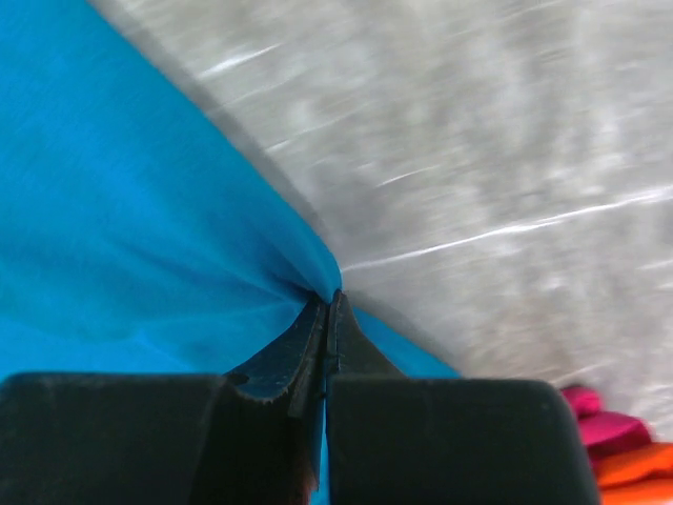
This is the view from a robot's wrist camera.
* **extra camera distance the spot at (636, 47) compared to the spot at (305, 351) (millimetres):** 39
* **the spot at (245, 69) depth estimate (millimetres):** 104
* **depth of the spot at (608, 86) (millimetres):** 135
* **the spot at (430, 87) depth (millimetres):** 119
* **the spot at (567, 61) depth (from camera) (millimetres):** 126
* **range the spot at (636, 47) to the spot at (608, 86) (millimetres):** 13
